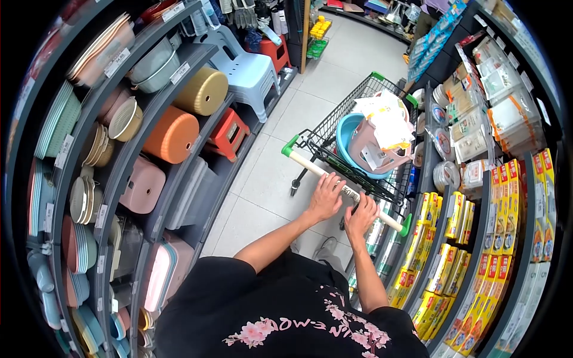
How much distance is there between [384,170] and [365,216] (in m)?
0.355

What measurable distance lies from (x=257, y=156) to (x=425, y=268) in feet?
4.705

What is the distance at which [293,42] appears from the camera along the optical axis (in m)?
1.340

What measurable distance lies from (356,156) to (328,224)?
73.8cm

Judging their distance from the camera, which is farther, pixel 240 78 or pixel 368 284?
pixel 240 78

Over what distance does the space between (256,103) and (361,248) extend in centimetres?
116.3

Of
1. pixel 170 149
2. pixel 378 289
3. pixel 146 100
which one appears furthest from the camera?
pixel 170 149

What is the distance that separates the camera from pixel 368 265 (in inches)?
18.20

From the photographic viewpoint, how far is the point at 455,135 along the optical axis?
69.7 centimetres

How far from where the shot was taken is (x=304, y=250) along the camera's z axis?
4.409ft

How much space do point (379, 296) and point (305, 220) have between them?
0.993 ft

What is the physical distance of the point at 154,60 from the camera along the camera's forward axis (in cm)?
42.0

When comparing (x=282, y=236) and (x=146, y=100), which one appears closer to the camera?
(x=282, y=236)

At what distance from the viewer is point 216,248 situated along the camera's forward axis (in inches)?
54.63

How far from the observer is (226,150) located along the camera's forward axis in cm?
124.4

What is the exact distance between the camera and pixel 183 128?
737mm

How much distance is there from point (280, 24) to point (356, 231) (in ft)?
4.950

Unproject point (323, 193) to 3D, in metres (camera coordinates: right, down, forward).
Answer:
(0.101, 0.034, 0.551)

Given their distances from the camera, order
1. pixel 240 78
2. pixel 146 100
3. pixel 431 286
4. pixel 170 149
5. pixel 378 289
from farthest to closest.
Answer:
pixel 240 78 > pixel 170 149 > pixel 146 100 > pixel 431 286 > pixel 378 289

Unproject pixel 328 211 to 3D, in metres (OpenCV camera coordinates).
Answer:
(0.114, 0.086, 0.544)

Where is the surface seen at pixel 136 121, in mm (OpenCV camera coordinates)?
(-549, -218, 459)

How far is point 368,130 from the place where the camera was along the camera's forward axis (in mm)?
671
